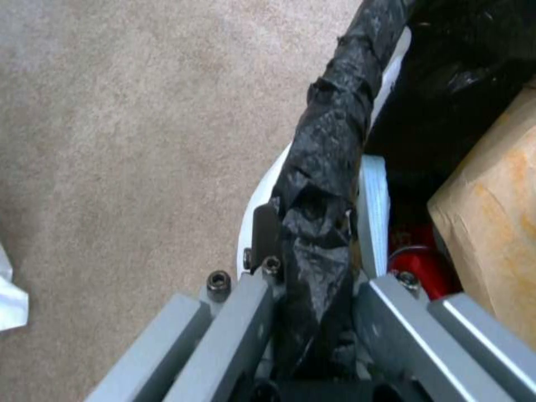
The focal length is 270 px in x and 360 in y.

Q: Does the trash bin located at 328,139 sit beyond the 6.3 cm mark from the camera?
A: yes
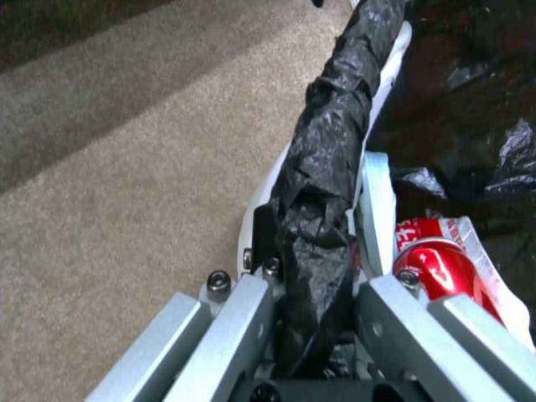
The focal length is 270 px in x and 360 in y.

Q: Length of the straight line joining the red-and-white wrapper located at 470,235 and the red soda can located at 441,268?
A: 4.3 cm
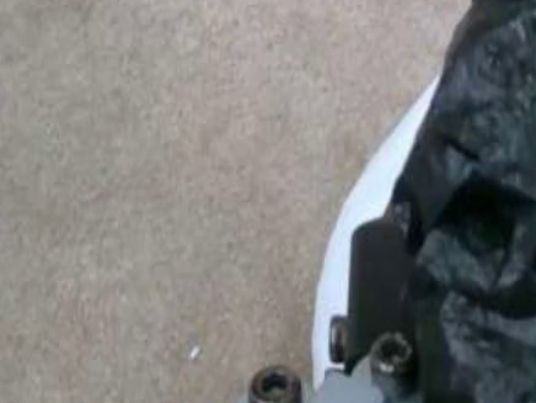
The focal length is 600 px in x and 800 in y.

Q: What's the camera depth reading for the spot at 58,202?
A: 46.5 cm
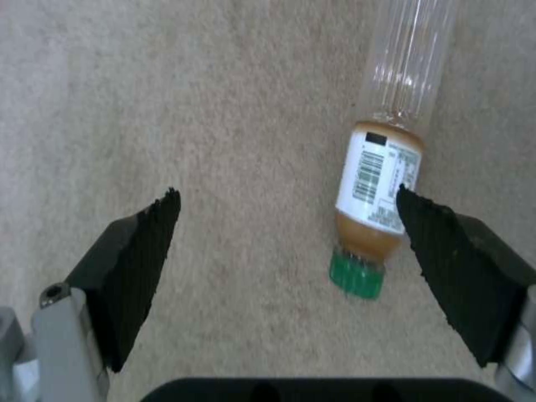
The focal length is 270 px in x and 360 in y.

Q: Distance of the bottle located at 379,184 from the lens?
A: 17.6 cm
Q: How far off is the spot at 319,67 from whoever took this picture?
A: 23.8 cm
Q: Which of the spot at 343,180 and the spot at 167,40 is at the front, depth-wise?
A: the spot at 343,180
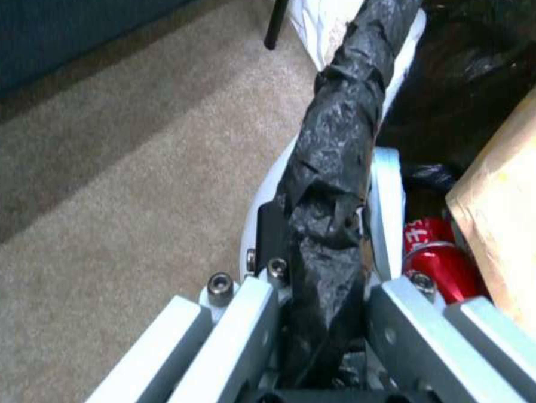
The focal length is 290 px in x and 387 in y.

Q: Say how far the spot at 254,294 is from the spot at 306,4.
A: 57.5 cm
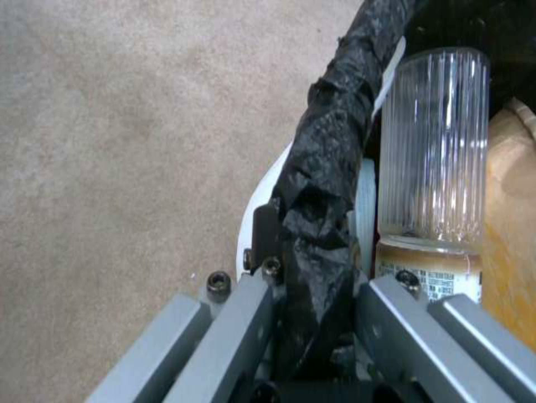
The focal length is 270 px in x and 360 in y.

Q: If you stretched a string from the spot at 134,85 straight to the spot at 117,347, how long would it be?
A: 39.1 cm
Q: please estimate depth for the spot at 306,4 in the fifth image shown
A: 56.3 cm
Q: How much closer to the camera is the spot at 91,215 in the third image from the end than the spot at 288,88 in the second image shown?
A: 11.9 cm
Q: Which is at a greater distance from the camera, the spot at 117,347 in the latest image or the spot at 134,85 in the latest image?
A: the spot at 134,85 in the latest image
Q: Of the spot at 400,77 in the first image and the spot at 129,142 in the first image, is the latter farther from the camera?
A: yes
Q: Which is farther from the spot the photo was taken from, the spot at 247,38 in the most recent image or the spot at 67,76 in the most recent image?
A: the spot at 247,38 in the most recent image
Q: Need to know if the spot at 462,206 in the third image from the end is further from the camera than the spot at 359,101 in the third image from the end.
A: no
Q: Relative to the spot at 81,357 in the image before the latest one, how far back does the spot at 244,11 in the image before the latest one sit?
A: 26.6 cm
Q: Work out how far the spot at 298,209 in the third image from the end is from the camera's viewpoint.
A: 24.4 cm
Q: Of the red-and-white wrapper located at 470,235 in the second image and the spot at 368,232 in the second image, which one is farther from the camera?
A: the red-and-white wrapper located at 470,235 in the second image
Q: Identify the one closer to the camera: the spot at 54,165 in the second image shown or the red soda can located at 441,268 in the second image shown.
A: the red soda can located at 441,268 in the second image shown
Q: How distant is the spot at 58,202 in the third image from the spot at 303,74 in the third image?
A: 21.5 cm
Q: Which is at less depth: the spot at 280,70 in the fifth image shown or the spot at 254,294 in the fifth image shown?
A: the spot at 254,294 in the fifth image shown
